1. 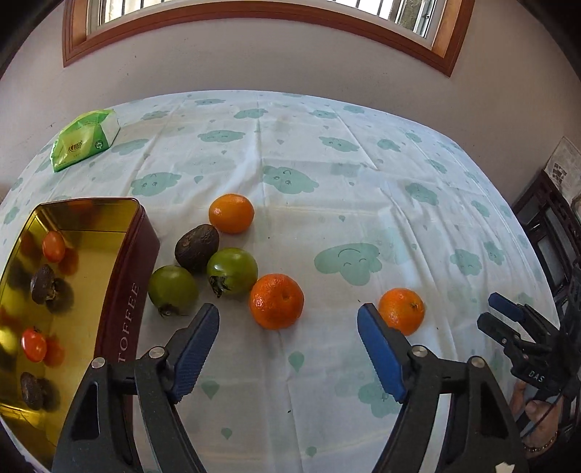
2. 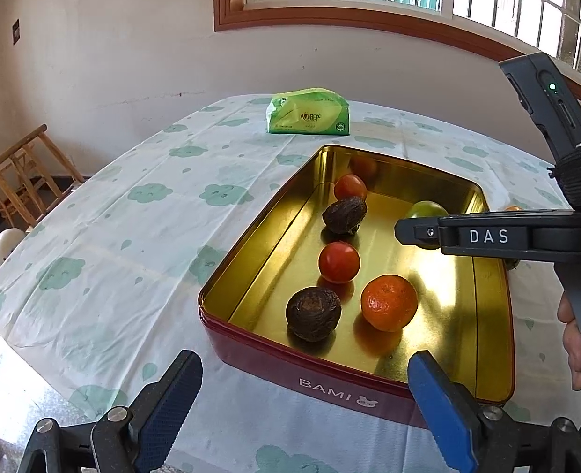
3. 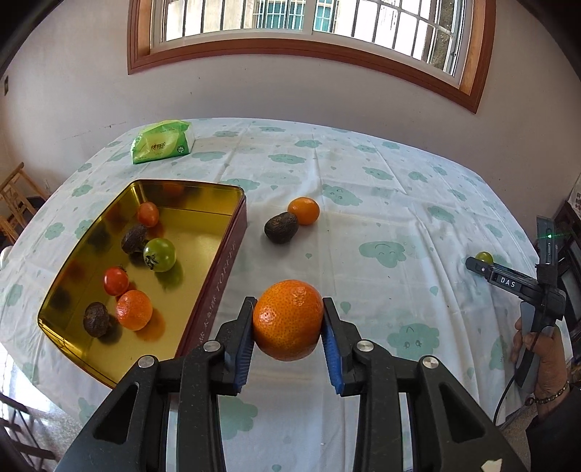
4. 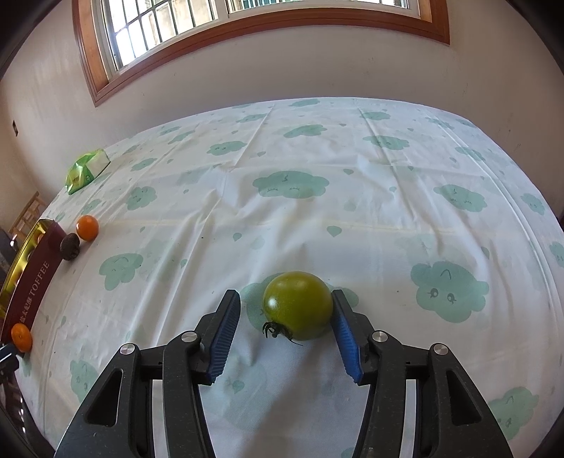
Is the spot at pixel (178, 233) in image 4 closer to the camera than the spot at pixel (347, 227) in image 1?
Yes
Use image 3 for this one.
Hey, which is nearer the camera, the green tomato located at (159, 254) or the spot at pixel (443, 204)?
green tomato located at (159, 254)
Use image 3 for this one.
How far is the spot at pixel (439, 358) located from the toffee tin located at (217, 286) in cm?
24
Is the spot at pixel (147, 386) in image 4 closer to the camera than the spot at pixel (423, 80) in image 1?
Yes
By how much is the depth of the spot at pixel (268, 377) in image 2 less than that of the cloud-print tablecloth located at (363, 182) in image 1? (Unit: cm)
13
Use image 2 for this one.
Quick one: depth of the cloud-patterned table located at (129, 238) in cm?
26
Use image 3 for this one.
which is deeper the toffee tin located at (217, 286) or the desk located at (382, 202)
desk
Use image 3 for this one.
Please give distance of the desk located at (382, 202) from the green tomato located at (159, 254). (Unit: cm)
33
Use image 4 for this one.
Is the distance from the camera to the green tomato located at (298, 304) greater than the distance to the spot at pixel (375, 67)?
No
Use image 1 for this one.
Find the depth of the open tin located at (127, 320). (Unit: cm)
12
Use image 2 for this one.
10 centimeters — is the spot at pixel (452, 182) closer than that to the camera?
No
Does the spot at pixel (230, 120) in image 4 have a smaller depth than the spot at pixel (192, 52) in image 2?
Yes
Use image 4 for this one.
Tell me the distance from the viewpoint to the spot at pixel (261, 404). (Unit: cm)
9
